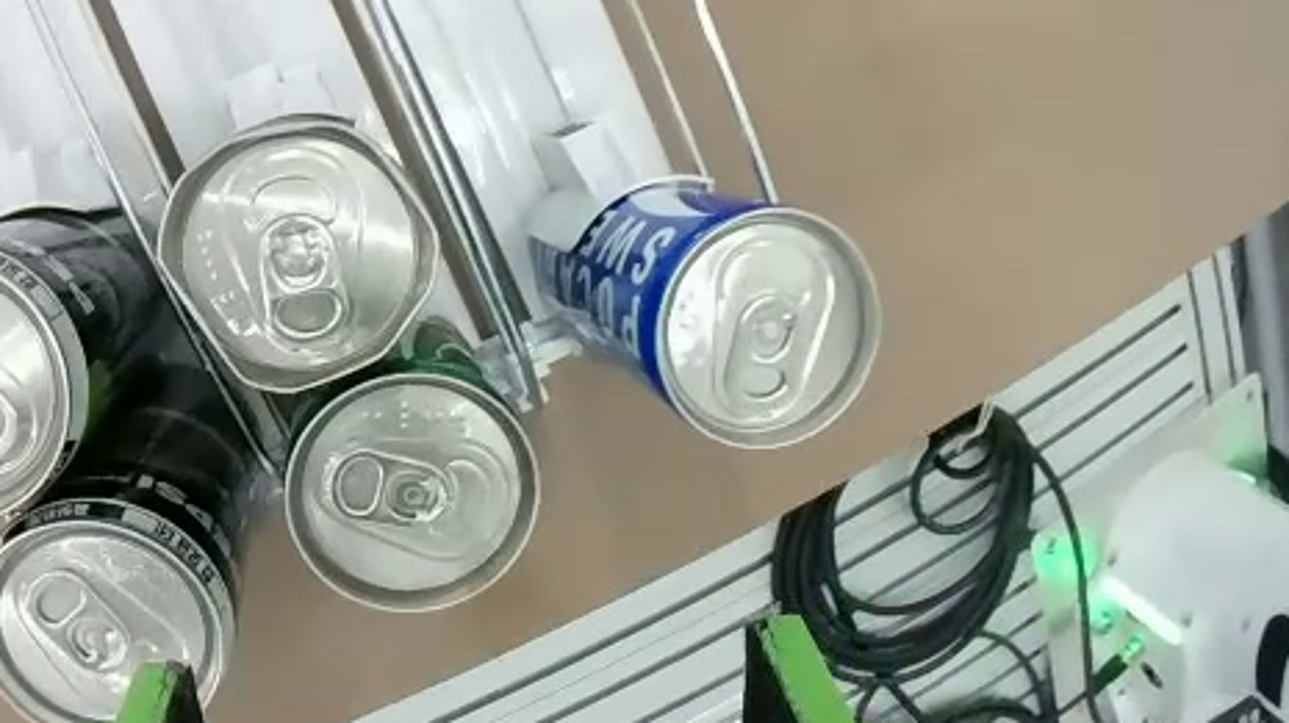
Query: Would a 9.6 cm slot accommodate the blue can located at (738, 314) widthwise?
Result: yes
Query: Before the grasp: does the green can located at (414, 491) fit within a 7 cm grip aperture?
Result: yes
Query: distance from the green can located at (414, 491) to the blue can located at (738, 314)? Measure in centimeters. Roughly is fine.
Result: 7 cm
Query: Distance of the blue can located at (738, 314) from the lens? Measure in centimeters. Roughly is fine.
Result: 20 cm
